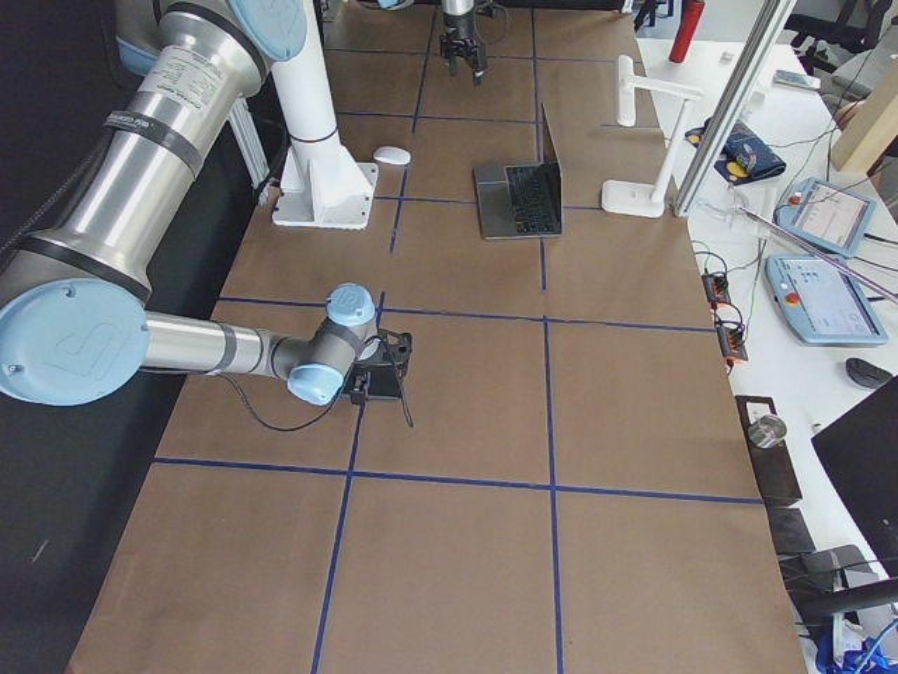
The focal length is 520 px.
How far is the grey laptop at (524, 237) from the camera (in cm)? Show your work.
Edge pixels: (486, 239), (561, 235)
Physical span ≈ 20.5 cm
Span in the image = √((561 - 486)² + (239 - 235)²) = 75 px
Depth = focal length · physical span / span in the image = 520 · 20.5 / 75 = 142.1 cm
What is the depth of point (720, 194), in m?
1.655
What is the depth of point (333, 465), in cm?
103.2
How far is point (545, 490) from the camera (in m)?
1.003
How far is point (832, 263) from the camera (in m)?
1.466
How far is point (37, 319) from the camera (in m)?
0.421
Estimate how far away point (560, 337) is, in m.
1.210
